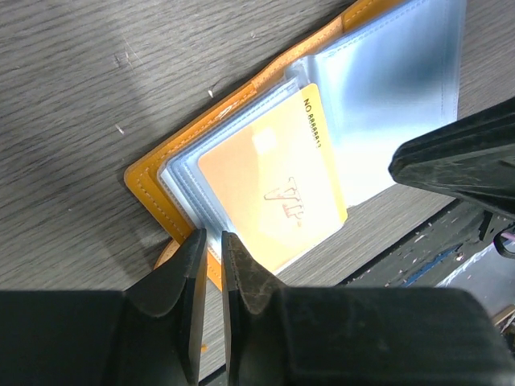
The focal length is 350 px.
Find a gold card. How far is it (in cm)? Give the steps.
Pixel: (269, 170)
Edge pixels: (230, 219), (332, 152)
Size in the image = √((332 - 230)² + (219 - 152)²) = 122 px
Actual size ≈ 5.4 cm
Distance = focal length · actual size / size in the image = 350 · 5.4 / 122 = 15.5 cm
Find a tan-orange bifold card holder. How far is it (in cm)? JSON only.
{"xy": [143, 184], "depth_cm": 12.5}
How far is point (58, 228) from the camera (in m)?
0.121
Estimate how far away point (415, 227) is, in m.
0.269
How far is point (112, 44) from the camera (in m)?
0.101
